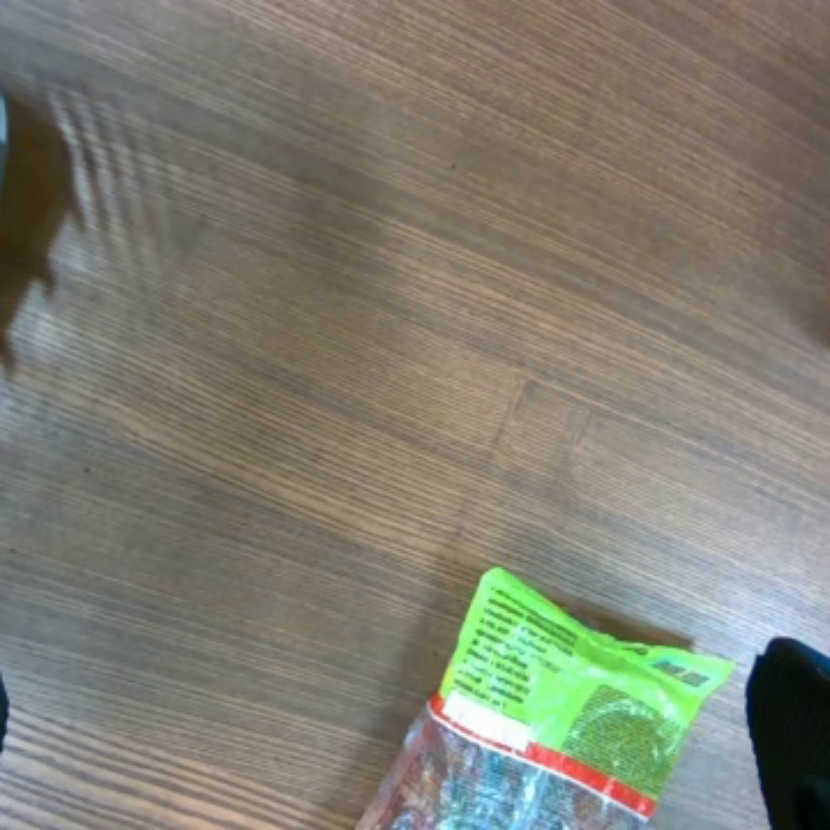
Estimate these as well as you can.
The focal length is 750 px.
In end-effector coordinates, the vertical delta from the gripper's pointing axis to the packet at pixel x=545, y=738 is 8.1 in down.
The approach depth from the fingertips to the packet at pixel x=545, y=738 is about 6.6 in.
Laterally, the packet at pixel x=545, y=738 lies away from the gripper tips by 2.9 in right.
